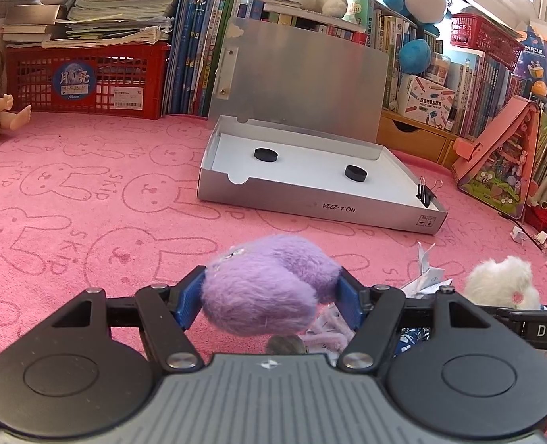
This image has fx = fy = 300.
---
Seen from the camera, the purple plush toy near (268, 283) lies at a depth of 0.115 meters.
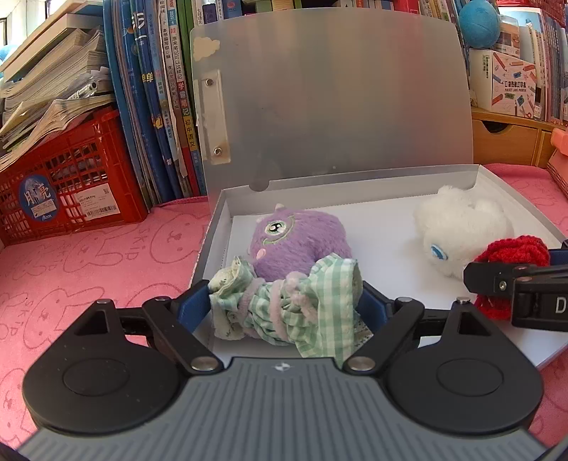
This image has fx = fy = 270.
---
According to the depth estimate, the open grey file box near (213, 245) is 0.196 meters from the camera.
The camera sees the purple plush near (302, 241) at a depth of 0.171 meters.
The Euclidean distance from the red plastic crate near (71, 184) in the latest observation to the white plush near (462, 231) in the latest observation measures 0.420 meters.
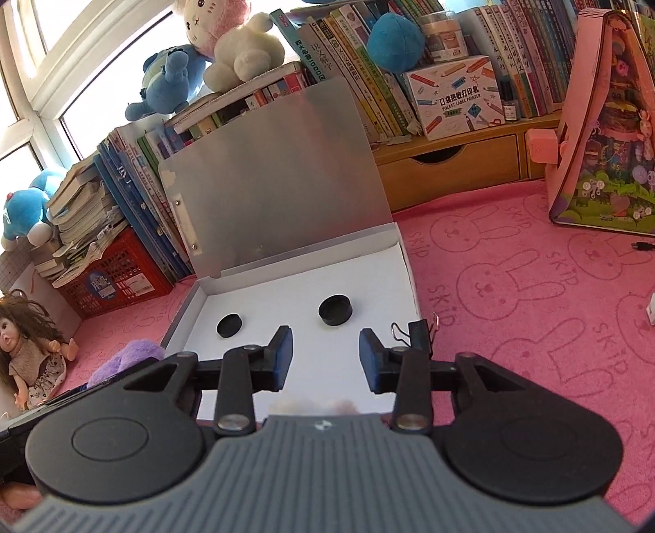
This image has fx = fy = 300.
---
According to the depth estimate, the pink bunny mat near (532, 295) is 0.233 meters from the camera.
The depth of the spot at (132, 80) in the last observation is 0.512 meters.
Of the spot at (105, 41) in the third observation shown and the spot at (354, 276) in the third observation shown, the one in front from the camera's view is the spot at (354, 276) in the third observation shown.
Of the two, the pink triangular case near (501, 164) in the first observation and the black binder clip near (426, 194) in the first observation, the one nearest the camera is the black binder clip.
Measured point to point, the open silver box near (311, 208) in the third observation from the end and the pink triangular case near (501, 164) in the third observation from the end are 0.473 meters apart.
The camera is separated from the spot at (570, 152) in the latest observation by 0.228 meters.
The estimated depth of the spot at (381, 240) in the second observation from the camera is 0.212 meters.
